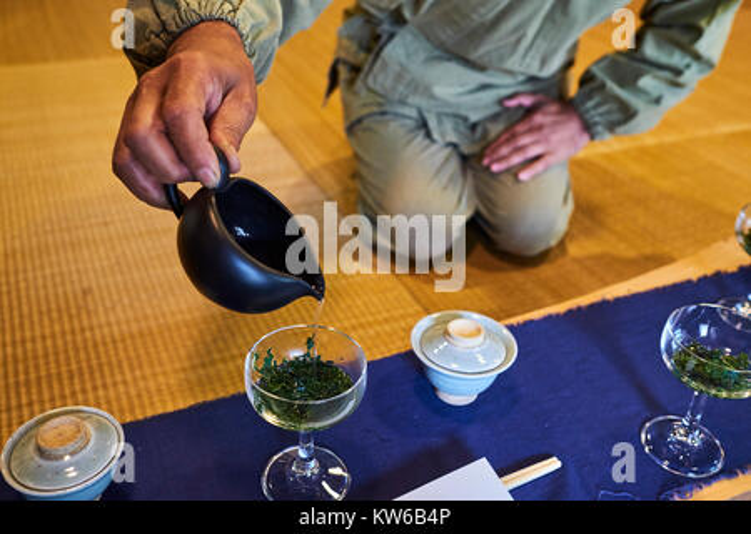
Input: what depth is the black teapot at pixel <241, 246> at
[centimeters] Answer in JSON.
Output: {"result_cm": 71.3}
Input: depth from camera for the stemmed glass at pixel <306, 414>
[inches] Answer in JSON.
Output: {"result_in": 26.3}
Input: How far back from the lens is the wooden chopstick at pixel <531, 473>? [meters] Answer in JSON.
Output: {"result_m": 0.716}
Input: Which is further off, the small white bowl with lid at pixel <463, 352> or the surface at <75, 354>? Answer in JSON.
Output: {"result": "surface at <75, 354>"}
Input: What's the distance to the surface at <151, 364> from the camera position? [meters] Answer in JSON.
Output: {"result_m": 0.953}
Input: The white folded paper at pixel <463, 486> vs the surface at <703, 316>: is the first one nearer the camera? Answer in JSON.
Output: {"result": true}
